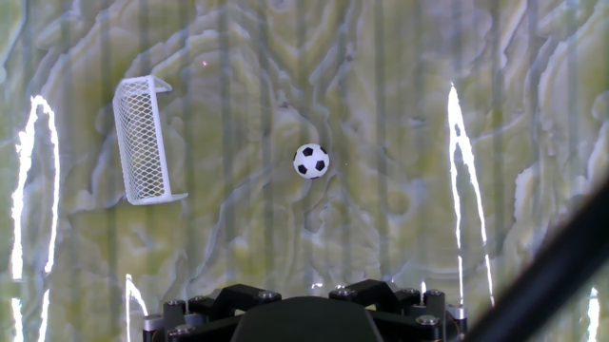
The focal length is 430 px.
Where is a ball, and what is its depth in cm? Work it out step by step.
Pixel: (311, 158)
Edges: (293, 161), (328, 161)
Apparent span = 328 - 293 = 35 px
Actual span ≈ 3.4 cm
Depth = focal length · actual span / apparent span = 430 · 3.4 / 35 = 41.8 cm
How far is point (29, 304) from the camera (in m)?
0.44
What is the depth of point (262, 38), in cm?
44.2
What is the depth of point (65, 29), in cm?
43.8
